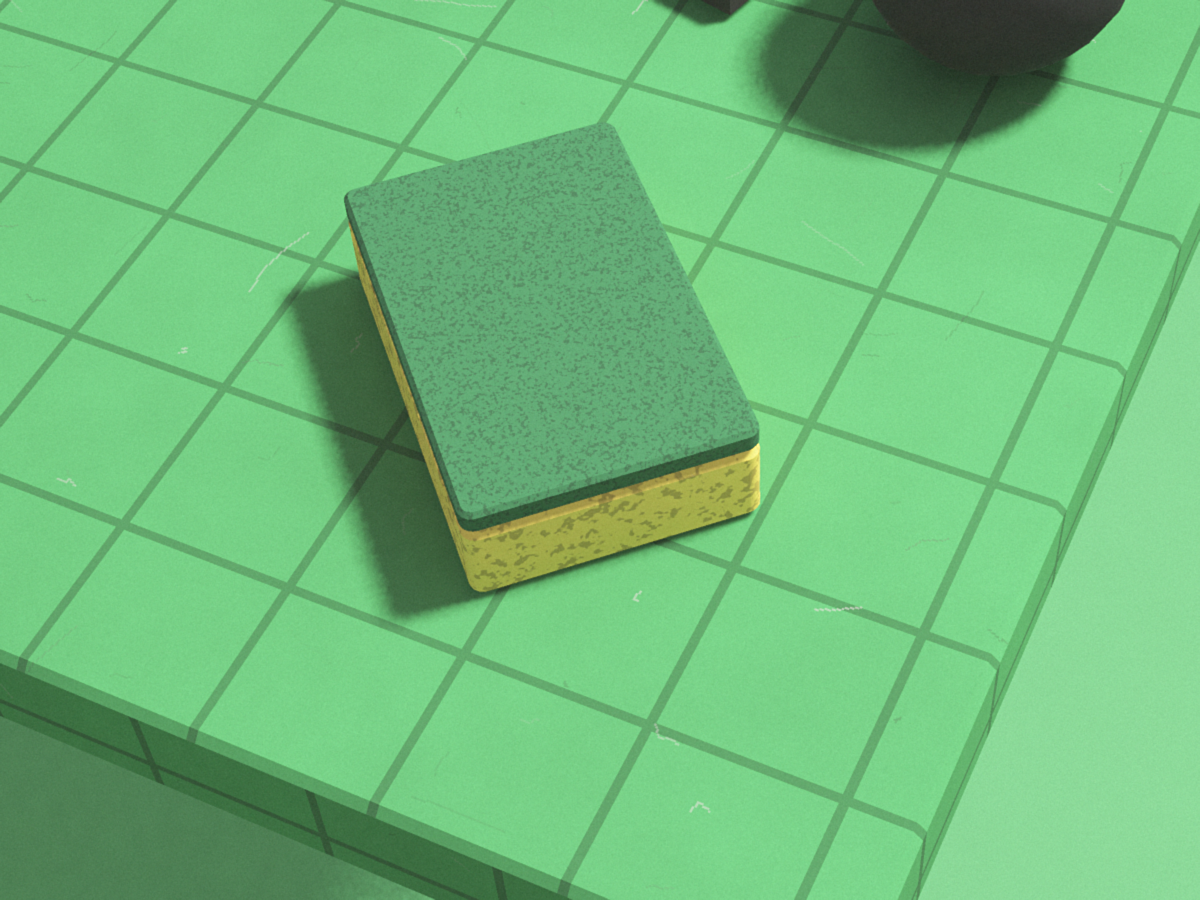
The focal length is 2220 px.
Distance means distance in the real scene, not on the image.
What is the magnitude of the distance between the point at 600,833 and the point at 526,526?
6.2 cm

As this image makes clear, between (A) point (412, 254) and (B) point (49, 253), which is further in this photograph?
(B) point (49, 253)

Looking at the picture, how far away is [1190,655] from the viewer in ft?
4.92

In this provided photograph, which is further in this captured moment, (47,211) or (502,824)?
(47,211)

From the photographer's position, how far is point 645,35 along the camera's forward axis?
0.55 m

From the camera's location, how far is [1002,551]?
0.45m

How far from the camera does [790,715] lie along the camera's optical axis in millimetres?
429

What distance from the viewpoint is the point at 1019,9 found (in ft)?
1.62

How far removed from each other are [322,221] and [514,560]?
117 mm

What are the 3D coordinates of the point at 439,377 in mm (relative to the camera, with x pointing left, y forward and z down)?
(33, 451, -15)

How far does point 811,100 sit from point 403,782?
204 mm

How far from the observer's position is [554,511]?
17.21 inches

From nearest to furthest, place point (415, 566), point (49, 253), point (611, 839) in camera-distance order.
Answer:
point (611, 839)
point (415, 566)
point (49, 253)

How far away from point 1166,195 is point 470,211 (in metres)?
0.16

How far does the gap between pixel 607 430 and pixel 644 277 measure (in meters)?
0.04

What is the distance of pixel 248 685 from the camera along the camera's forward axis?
0.44 m

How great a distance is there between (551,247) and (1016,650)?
0.13 m

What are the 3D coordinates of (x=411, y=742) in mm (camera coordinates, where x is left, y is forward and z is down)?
(36, 430, 57)

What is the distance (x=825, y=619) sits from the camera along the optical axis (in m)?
0.44

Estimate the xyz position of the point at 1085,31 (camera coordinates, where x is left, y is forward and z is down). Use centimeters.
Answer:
(-11.1, 50.6, -9.5)

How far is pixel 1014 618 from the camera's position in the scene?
0.44m

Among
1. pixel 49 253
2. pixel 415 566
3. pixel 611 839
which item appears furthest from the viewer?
pixel 49 253
